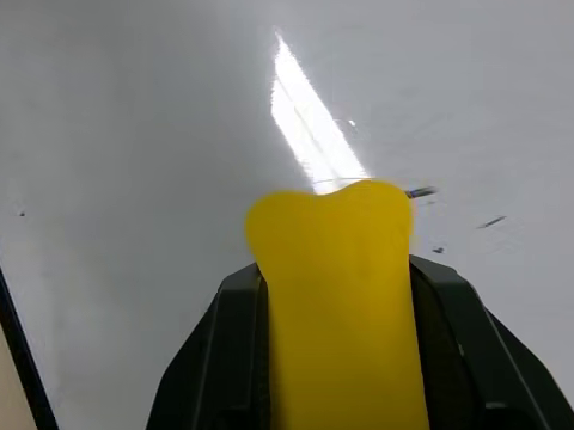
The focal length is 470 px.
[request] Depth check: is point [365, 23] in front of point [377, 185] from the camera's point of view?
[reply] no
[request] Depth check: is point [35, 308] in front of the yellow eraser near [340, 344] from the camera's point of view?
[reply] no
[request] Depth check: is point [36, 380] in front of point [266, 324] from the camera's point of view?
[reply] no
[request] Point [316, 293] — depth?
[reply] 8.2 cm
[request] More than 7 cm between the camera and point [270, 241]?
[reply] yes
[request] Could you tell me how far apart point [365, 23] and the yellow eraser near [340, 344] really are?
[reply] 9.1 cm
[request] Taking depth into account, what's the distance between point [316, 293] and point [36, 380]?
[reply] 7.4 cm
